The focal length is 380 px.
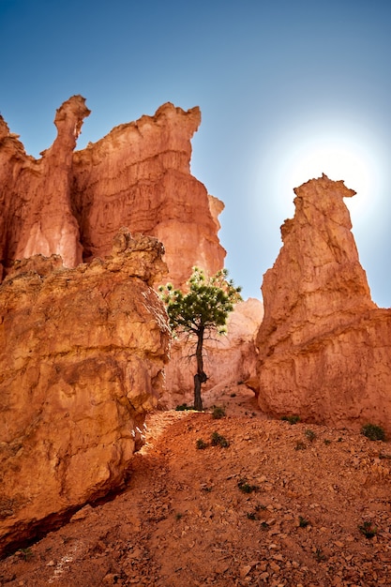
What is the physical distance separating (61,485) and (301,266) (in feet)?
44.0

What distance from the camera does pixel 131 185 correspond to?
44.9 m

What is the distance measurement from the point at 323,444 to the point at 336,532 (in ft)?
11.4

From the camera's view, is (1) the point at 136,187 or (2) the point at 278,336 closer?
(2) the point at 278,336

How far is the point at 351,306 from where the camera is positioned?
15562 millimetres

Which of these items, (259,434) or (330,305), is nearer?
(259,434)

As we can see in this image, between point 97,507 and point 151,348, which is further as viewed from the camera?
point 151,348

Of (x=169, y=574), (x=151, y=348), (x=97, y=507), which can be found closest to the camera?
(x=169, y=574)

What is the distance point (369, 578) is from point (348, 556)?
0.53 meters

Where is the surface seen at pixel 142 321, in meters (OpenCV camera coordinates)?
(-1.41, 0.74, 10.29)

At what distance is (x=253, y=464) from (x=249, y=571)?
3.89m

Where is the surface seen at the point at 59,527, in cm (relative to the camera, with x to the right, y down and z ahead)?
(-303, 521, 851)

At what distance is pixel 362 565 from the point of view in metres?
6.11

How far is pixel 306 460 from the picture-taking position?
980 cm

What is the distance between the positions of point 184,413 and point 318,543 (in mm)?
9600

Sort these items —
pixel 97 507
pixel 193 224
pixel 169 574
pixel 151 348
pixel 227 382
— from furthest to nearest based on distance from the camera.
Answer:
pixel 193 224
pixel 227 382
pixel 151 348
pixel 97 507
pixel 169 574

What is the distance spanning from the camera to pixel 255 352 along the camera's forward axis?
30344 millimetres

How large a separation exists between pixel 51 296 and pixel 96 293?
1.43 metres

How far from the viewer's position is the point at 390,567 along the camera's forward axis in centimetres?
600

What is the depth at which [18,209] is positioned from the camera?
4322cm

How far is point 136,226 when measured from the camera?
4281cm

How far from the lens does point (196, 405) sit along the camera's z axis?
1959 cm

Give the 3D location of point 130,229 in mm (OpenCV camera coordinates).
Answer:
(-7200, -7148, 42531)
